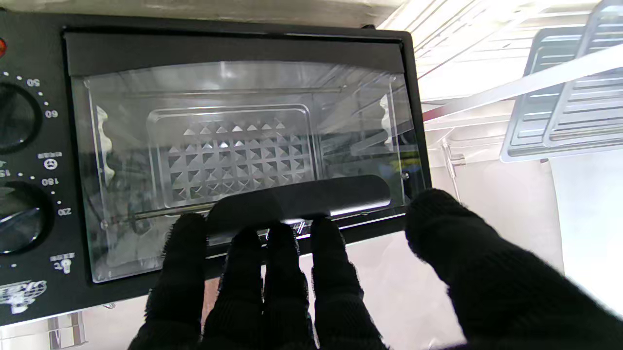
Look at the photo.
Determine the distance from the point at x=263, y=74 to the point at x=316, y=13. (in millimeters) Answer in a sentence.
The direct distance between the point at x=263, y=74 and the point at x=316, y=13 works out to 80 mm.
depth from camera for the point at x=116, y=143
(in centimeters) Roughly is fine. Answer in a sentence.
From the lens, the point at x=116, y=143 is about 17 cm away.
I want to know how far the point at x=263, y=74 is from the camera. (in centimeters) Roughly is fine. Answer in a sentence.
Looking through the camera, the point at x=263, y=74 is about 20 cm away.
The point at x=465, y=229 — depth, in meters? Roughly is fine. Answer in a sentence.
The point at x=465, y=229 sits 0.07 m from the camera.
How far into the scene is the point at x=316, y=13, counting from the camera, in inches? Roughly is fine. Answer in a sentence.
The camera sees the point at x=316, y=13 at a depth of 9 in.
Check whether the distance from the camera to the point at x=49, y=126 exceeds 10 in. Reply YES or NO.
NO
